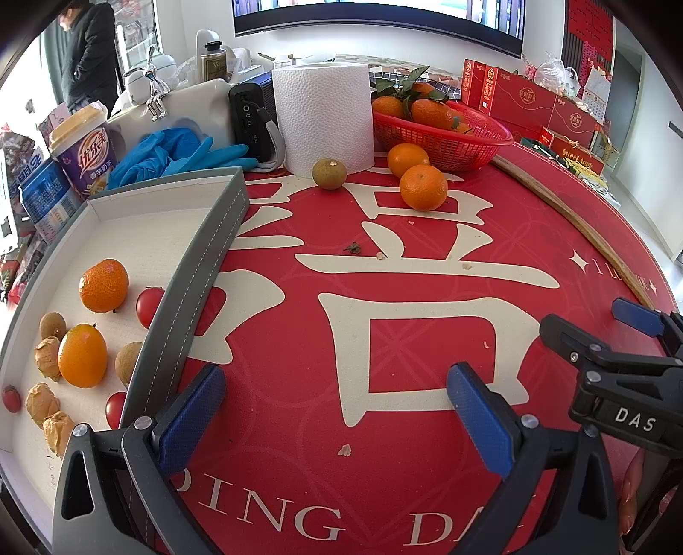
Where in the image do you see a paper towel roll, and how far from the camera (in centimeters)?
(325, 120), 17.0 centimeters

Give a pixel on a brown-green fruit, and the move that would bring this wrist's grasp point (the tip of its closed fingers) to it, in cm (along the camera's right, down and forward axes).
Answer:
(329, 173), offset (-0.4, -12.3, 5.3)

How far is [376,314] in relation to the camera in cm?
13.3

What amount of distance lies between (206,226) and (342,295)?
84 millimetres

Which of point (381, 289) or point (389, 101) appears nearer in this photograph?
point (381, 289)

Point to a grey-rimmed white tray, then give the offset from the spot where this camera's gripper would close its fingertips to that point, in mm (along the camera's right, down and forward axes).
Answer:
(201, 265), offset (-72, -49, -2)

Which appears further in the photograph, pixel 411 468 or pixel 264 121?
pixel 264 121

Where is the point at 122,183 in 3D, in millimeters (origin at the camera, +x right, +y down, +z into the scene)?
(-219, -111, 186)

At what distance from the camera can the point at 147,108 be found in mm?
164

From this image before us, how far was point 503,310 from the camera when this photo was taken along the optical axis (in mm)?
131

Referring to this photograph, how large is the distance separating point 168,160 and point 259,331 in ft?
0.668

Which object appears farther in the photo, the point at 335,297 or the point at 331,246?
the point at 331,246

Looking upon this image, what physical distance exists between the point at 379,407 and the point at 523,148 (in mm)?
462

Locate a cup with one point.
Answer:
(86, 154)

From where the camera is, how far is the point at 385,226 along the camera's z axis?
0.565 feet

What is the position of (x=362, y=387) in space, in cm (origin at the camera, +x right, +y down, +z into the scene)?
(1.2, 4.3, 11.1)

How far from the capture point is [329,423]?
102 millimetres

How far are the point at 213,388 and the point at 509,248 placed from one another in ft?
0.668

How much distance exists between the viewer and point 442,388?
0.108m

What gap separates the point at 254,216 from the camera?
18.4 centimetres

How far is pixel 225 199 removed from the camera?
146 millimetres
